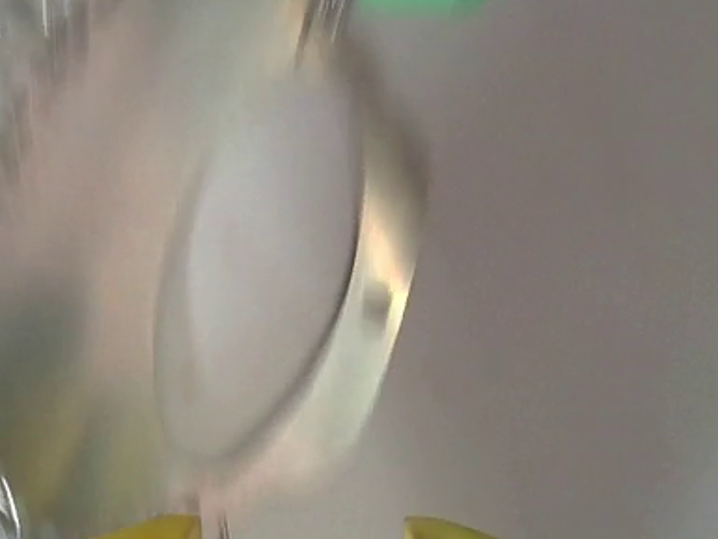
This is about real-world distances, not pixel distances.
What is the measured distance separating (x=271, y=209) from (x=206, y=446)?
0.220 ft

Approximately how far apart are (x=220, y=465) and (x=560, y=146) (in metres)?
0.144

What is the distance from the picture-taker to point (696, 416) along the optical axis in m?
0.256

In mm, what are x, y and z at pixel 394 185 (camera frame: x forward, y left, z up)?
(218, -10, 25)

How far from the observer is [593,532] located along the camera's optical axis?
0.784 ft

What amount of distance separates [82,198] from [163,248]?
24 mm

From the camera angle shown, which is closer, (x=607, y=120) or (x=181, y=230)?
(x=181, y=230)

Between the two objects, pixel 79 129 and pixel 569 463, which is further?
pixel 569 463

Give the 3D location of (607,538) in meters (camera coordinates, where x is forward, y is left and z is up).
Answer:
(0.241, -0.080, -0.087)

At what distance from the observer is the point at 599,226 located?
0.801 ft

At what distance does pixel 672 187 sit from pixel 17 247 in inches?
8.15

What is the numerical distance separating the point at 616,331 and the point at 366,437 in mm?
92

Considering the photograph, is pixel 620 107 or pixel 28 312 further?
pixel 620 107

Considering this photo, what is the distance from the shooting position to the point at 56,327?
0.181 meters

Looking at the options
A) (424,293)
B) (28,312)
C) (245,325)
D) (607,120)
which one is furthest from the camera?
(607,120)

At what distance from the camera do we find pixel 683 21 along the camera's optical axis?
0.855 feet

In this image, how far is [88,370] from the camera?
0.601 ft

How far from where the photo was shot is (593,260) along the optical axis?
243 millimetres

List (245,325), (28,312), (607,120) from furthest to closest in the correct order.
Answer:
(607,120) > (245,325) > (28,312)

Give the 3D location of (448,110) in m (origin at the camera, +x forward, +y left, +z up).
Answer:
(0.226, -0.027, 0.048)

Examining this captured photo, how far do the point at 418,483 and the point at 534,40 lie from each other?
5.60 inches

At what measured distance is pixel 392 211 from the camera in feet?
0.713

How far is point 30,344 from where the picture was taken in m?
0.178
